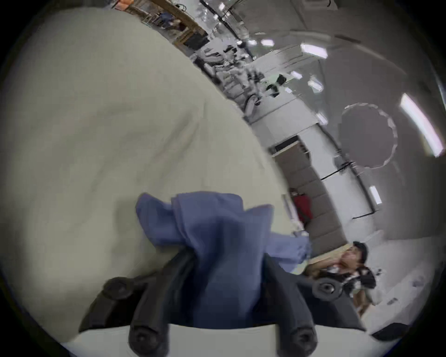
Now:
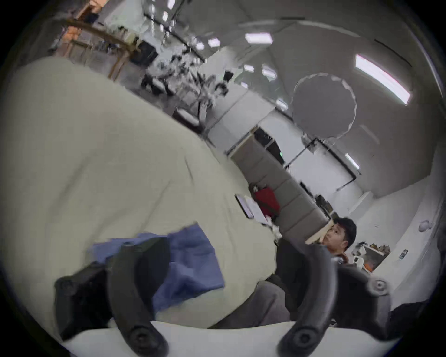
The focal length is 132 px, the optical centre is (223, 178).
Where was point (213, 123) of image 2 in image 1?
[256, 119]
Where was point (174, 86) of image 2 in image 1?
[223, 74]
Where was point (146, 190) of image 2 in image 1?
[246, 167]
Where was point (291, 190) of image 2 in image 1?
[325, 204]
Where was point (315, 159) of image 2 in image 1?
[342, 181]
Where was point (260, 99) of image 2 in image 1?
[305, 109]
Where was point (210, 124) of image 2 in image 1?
[253, 120]
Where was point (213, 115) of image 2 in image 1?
[257, 112]
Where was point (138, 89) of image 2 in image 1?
hidden
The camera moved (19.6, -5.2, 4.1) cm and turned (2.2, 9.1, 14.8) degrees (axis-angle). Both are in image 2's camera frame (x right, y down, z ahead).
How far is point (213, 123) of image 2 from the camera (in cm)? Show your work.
Same point in image 1: (256, 119)
Lens distortion: too large to triangulate
Depth by eye: about 344.1 cm
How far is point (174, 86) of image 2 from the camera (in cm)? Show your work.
Same point in image 1: (223, 74)
Lens distortion: too large to triangulate
Depth by eye: about 367.1 cm
